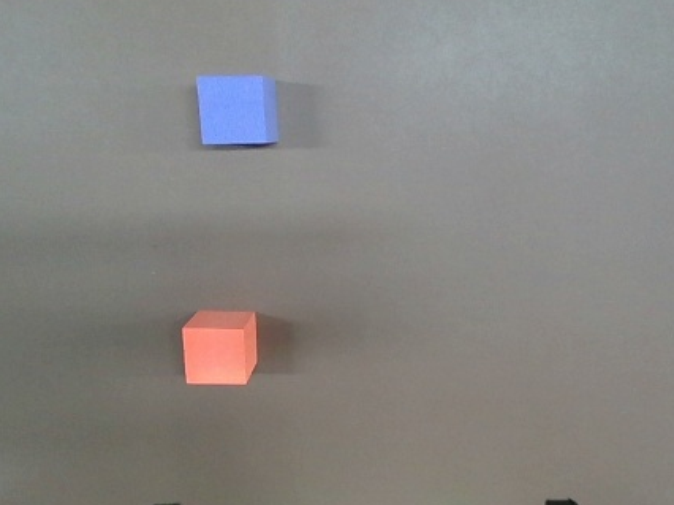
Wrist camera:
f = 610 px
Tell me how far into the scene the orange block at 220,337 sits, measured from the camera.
About 24.3 inches
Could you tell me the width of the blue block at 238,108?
About 2.7 inches
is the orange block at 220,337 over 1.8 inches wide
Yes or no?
Yes
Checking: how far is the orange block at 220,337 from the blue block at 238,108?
About 8.8 inches
